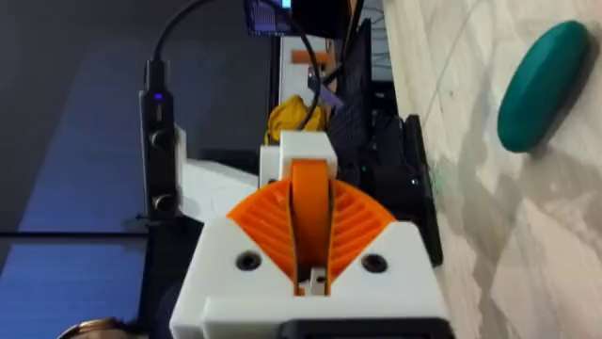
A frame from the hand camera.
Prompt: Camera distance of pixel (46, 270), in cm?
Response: 180.3 centimeters

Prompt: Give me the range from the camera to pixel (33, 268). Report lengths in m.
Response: 1.802 meters

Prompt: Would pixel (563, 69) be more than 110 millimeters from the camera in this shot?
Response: Yes

